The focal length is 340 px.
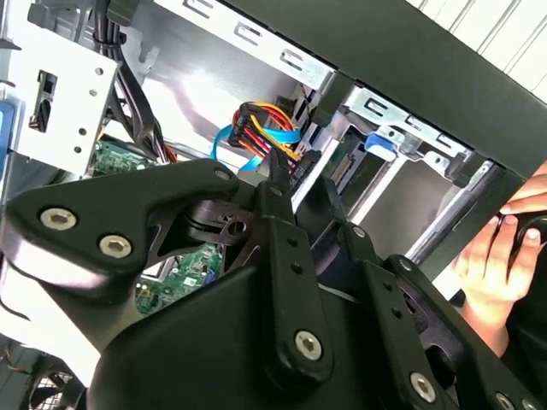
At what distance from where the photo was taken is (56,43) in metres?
0.140

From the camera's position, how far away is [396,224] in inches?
10.66

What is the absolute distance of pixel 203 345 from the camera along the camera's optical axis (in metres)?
0.062

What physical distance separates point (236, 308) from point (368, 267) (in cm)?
4.4

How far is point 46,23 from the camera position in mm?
142

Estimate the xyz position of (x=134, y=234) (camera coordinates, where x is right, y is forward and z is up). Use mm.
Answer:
(-30, 72, -7)

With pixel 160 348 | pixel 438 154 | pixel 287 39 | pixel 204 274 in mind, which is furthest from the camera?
pixel 204 274

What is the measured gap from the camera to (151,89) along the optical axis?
30.7cm

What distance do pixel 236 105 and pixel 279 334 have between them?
0.288 m

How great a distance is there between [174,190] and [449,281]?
50.0 centimetres

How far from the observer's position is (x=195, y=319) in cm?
6.6

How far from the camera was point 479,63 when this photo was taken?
6.12 inches

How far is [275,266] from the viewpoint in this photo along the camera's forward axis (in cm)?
8.0

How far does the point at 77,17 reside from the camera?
0.173 meters

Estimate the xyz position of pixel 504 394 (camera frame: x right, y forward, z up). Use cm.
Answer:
(5.5, 7.9, -4.5)

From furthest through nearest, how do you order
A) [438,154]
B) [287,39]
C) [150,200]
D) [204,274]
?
1. [204,274]
2. [438,154]
3. [287,39]
4. [150,200]

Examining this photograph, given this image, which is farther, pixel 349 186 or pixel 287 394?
pixel 349 186

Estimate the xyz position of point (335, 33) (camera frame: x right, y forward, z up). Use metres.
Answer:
(0.027, 0.143, 0.072)

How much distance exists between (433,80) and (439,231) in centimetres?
9.6

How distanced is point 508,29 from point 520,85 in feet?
0.716

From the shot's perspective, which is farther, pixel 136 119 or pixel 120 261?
pixel 136 119

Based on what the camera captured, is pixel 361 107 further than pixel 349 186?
No

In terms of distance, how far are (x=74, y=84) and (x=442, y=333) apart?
172mm
